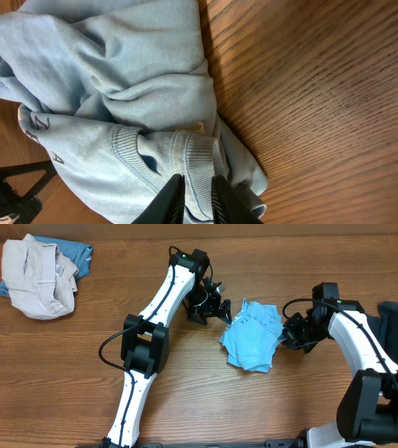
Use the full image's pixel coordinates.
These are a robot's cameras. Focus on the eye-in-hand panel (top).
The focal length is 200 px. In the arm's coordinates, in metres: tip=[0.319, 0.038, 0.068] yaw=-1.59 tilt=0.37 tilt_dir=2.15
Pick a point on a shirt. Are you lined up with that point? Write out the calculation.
Shirt: pixel (124, 74)
Spot straight below the gripper: (210, 149)
Offset right in the picture ≈ -0.066 m
Offset up in the picture ≈ 0.024 m
Picture right, in the arm's axes = (cos(yaw), sin(yaw)) = (cos(-1.59), sin(-1.59)) = (-0.019, -1.000)
Picture up, in the arm's axes = (-sin(yaw), cos(yaw)) = (1.000, -0.019)
Move = offset right · picture right + offset up · picture up = -0.066 · (-0.019, -1.000) + 0.024 · (1.000, -0.019) = (0.025, 0.066) m
New position = tip + move = (0.319, 0.038) + (0.025, 0.066) = (0.344, 0.104) m
Length of the move = √(0.025² + 0.066²) = 0.071 m
Lined up (within 0.02 m)? 0.071 ≥ 0.02, so no
